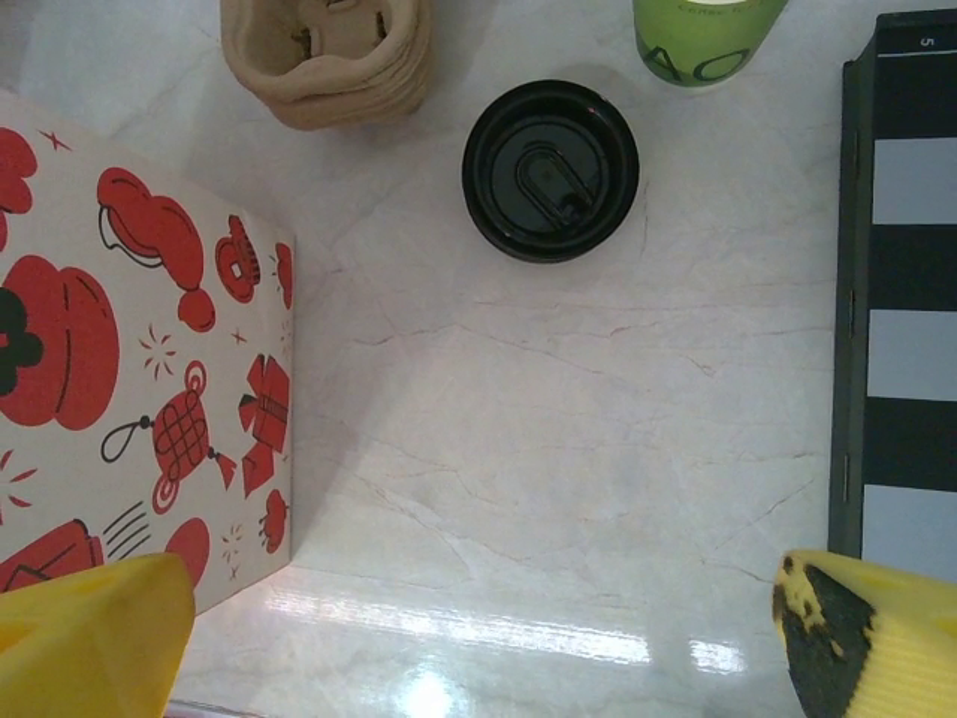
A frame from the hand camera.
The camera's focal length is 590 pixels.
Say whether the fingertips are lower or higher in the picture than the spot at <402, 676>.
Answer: higher
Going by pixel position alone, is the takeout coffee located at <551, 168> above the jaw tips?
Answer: yes
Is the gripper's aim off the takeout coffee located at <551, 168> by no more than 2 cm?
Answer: no
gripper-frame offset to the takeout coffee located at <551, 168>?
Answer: 4.0 cm to the right / 2.6 cm up / 26.3 cm forward
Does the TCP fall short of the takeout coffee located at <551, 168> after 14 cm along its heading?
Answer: yes
